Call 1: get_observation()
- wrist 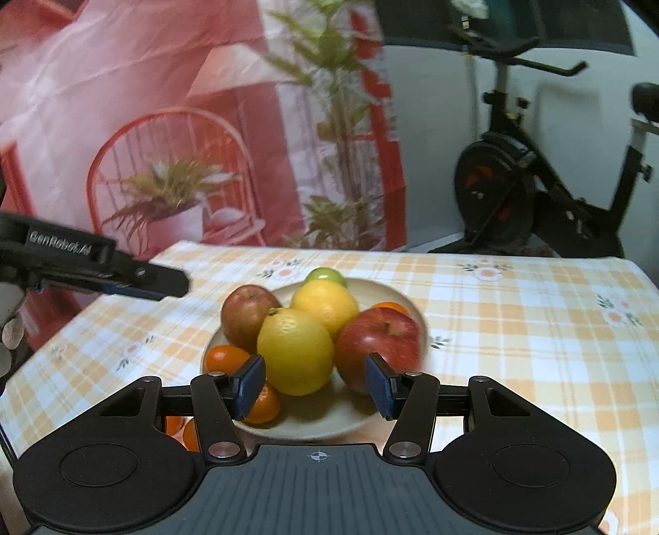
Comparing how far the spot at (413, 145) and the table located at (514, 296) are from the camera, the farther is the spot at (413, 145).
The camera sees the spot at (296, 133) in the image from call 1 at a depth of seventy-three centimetres.
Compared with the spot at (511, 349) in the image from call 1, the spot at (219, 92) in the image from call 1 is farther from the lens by thirty-seven centimetres.
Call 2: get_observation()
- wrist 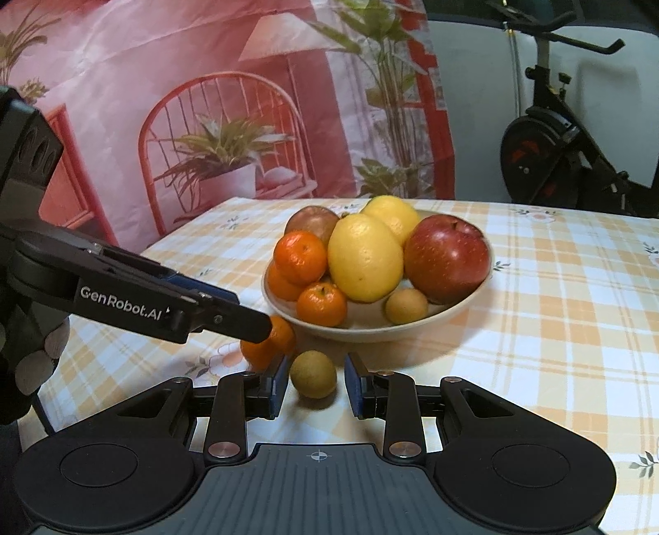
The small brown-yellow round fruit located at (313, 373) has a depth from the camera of fifteen centimetres.
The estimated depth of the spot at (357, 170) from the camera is eighty-one centimetres.
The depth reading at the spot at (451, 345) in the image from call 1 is twenty-five centimetres.
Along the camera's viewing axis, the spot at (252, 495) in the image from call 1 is four centimetres out.
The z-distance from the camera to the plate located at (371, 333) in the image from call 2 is seventeen centimetres.
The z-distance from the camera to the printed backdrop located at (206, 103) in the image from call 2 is fifty-nine centimetres.
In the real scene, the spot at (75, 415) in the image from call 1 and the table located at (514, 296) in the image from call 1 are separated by fifty centimetres, point to point.
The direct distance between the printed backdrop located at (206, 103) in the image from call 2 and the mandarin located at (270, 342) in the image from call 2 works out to sixty-five centimetres.
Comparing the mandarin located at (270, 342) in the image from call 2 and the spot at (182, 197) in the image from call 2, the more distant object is the spot at (182, 197) in the image from call 2.
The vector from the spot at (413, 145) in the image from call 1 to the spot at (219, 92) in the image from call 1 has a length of ninety-five centimetres.
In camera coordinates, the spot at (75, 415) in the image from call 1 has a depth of twenty-four centimetres.
